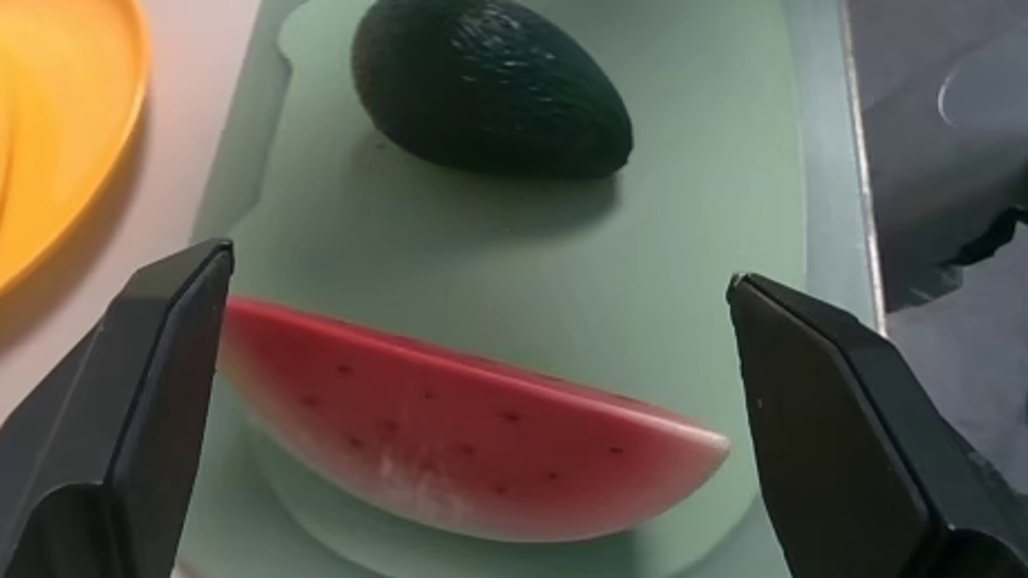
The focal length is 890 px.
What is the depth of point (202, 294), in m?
0.112
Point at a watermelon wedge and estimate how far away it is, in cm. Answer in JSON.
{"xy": [455, 440], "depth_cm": 20.3}
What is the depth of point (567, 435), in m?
0.188
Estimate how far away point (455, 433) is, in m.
0.202
